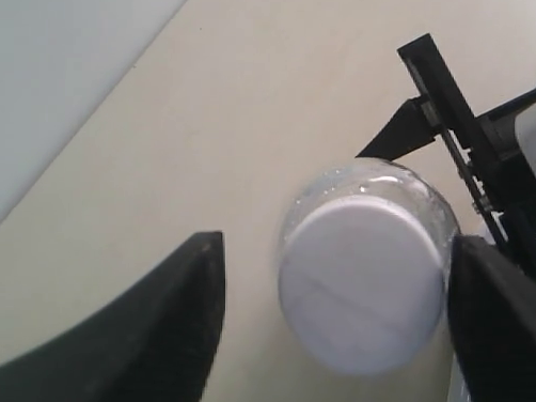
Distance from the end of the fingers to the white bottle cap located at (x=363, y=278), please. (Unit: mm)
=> 8 millimetres.
